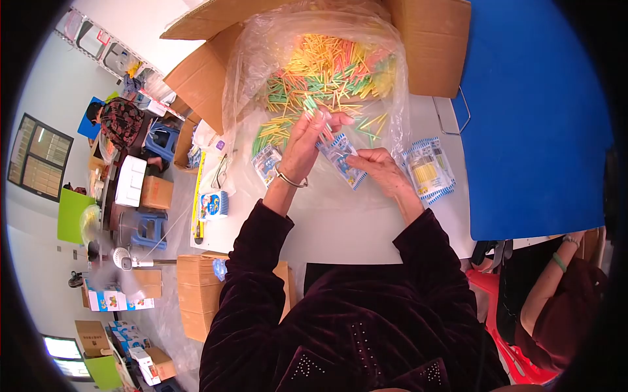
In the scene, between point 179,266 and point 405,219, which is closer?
point 405,219

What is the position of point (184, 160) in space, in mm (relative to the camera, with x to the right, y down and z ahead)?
(-844, -227, 1106)

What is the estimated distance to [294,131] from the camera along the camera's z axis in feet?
0.971

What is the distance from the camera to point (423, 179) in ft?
1.146

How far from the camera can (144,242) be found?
1.604m

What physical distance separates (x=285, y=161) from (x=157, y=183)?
69.49 inches

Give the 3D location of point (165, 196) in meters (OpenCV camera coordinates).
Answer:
(-1.395, 0.013, 1.529)

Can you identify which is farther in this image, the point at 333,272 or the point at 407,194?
the point at 333,272

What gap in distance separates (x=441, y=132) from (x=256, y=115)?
0.477 m

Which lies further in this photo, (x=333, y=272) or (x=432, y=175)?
(x=333, y=272)

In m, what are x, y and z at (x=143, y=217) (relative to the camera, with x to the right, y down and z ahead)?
(-1.599, 0.215, 1.385)

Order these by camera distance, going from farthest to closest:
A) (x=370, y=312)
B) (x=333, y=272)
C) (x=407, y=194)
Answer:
(x=333, y=272)
(x=407, y=194)
(x=370, y=312)

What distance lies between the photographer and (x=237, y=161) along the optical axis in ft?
1.701

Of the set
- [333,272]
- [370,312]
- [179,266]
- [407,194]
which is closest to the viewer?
[370,312]

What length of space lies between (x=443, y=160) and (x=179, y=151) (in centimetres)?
133.0

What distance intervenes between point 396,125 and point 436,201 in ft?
0.573

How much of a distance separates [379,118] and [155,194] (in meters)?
1.836

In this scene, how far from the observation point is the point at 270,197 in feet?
1.082

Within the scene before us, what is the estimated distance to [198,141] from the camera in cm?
48.2

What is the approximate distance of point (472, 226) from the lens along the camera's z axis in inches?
12.17

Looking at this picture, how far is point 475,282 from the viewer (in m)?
0.696

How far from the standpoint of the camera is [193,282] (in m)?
0.634

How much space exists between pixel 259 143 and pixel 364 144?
270mm
